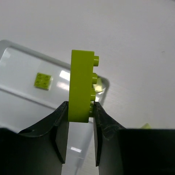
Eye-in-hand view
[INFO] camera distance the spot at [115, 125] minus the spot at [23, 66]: -25.5 cm
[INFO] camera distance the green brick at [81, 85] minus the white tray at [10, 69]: -21.2 cm
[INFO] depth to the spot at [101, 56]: 36.9 cm
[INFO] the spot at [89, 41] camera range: 37.0 cm
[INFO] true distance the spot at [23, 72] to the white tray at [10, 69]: 3.1 cm
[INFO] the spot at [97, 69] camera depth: 36.3 cm
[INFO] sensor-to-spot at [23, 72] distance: 33.8 cm
